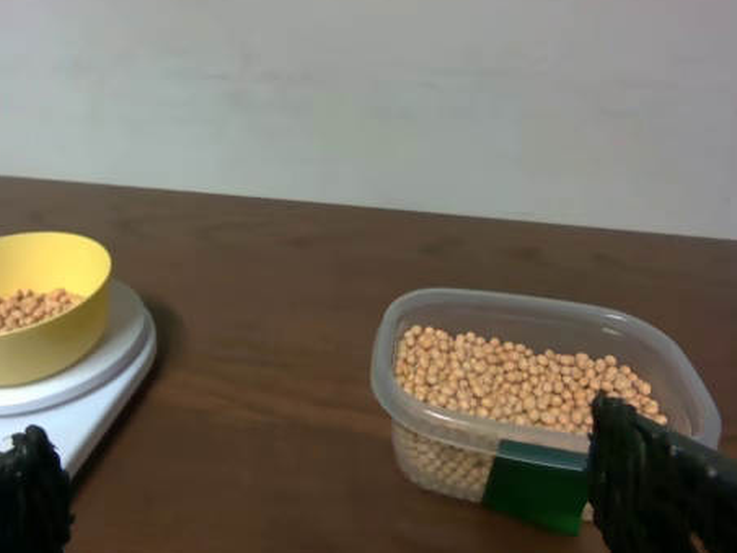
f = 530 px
What's the camera depth reading for the surface at <79, 118>, in centimeters?
Answer:
60.7
Say which is nearer to the lens: the surface at <83, 111> or the surface at <56, 513>.
Answer:
surface at <56, 513>
Who's farther from the camera here, the surface at <186, 470> or the surface at <646, 97>?
Answer:
surface at <646, 97>
In terms of depth, which comes first from the camera: the surface at <178, 173> or the surface at <666, 93>?
Answer:
surface at <666, 93>
Estimate the real-world distance between the surface at <83, 111> and the surface at <646, 97>. Give it in centimeters.
Answer:
61.3
If you measured straight from the surface at <178, 173> to the surface at <186, 470> with a ruler, what would you get, in centimeters?
Answer:
43.5
Q: distance between the surface at <56, 513> and the surface at <79, 118>, in centimeters?
Answer:
64.3
